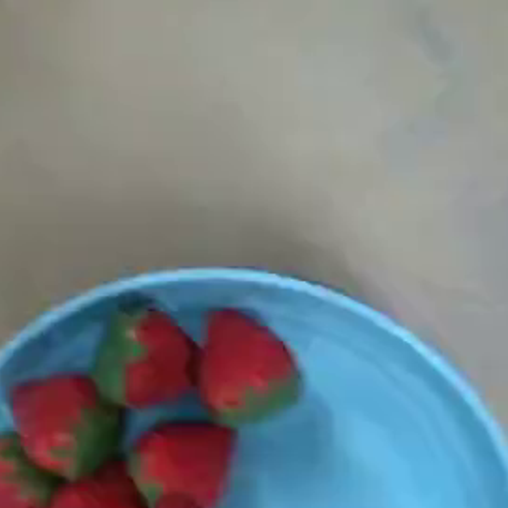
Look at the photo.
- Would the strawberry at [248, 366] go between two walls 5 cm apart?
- Yes
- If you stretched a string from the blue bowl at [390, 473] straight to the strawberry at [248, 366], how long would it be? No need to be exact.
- 7 cm
